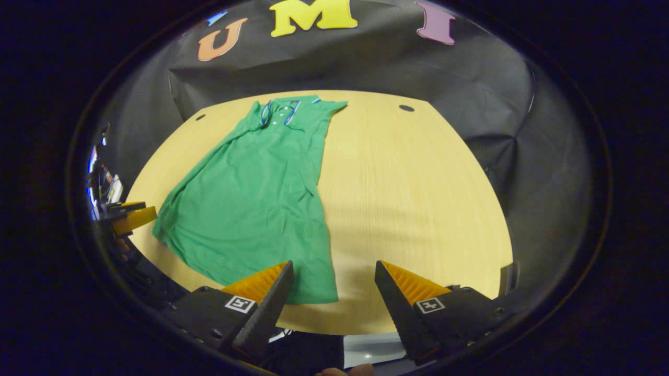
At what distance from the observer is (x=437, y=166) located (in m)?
0.294

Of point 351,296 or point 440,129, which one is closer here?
point 351,296

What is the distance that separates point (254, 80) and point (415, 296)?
2.948ft

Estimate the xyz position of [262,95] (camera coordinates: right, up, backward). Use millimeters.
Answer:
(-320, 483, -565)

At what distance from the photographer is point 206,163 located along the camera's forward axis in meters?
0.286

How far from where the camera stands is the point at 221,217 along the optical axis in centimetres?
21.6

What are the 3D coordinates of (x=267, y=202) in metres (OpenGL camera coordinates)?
(-0.102, -0.018, -0.238)

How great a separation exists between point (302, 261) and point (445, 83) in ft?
2.603

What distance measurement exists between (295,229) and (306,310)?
0.123 m

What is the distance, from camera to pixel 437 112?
0.475m

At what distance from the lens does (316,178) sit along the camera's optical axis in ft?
0.882

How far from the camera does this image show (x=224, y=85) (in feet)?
1.726

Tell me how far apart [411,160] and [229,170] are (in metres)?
0.357

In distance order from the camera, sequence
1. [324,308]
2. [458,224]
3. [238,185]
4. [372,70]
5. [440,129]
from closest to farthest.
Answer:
[324,308]
[458,224]
[238,185]
[440,129]
[372,70]

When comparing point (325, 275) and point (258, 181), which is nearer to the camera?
point (325, 275)

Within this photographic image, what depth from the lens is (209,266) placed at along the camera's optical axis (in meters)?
0.165

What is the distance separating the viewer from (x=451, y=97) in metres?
0.446

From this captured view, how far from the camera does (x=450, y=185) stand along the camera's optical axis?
263 millimetres

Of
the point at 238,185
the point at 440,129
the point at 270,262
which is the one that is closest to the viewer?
the point at 270,262

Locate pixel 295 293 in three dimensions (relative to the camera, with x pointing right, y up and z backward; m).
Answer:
(-0.047, -0.136, -0.160)

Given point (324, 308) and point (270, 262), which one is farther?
point (270, 262)

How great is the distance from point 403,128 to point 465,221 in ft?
0.969

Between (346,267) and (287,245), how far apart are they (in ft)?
0.265
